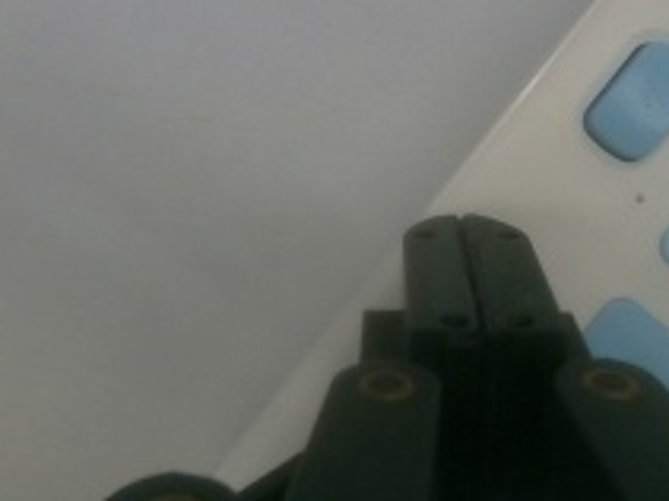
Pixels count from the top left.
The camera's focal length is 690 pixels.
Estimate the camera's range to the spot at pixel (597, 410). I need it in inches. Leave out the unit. 2.6
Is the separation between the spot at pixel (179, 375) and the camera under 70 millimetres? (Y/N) N
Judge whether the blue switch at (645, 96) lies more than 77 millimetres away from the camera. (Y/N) Y
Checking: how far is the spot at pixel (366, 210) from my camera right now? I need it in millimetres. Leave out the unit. 141
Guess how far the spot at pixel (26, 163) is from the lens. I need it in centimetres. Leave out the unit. 14.8
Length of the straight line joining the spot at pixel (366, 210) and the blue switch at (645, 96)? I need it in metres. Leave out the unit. 0.058
